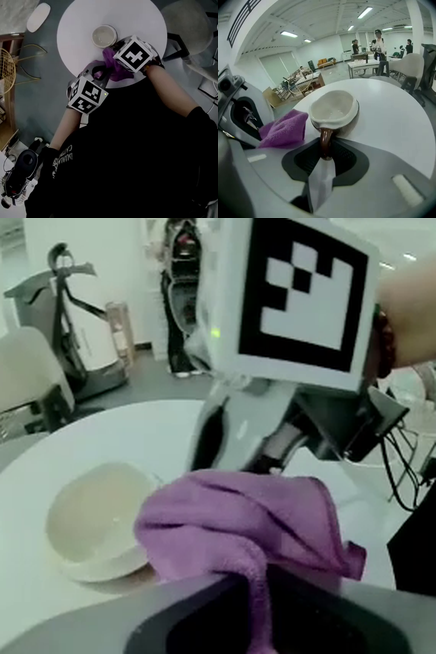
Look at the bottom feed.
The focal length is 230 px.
the point at (266, 433) camera depth:
11.9 centimetres.
range the point at (247, 407) to the point at (247, 364):
4.0 centimetres.
range to the point at (247, 407):
13.1 centimetres.
the point at (59, 344) distance from the point at (186, 391):
103.9 centimetres.
Euclidean distance the point at (190, 405) to the point at (266, 433):
28.3 centimetres.
lens-to-point at (126, 344) distance:
233.8 centimetres.
farthest of the point at (186, 391) and the point at (247, 364):
The point at (186, 391).
more remote of the point at (190, 405) and the point at (59, 344):
The point at (59, 344).
